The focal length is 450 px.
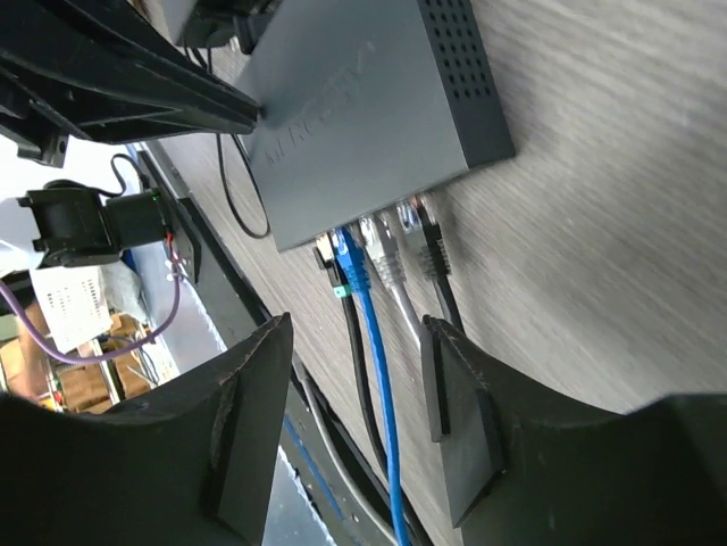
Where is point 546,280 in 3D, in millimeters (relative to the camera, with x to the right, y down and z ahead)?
(64, 3, 155)

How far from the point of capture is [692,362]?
12.4 cm

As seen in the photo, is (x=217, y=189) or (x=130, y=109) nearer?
(x=130, y=109)

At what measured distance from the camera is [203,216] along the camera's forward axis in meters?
0.476

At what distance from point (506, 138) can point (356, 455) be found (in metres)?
0.258

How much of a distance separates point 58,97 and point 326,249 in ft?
0.440

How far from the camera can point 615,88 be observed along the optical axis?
0.121 metres

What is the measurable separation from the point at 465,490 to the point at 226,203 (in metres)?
0.351

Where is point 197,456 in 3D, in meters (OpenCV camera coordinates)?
(-0.025, 0.027, 0.065)

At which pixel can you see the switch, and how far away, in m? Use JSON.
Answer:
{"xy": [364, 114], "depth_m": 0.169}

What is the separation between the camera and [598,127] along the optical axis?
0.127m

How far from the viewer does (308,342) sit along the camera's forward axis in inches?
13.25

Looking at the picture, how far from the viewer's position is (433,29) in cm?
13.7

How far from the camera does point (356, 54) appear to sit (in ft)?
0.536

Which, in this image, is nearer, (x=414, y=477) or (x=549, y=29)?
(x=549, y=29)

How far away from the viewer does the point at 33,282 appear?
0.740 m

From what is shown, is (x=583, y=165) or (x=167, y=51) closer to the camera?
(x=583, y=165)

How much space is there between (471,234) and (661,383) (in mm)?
81
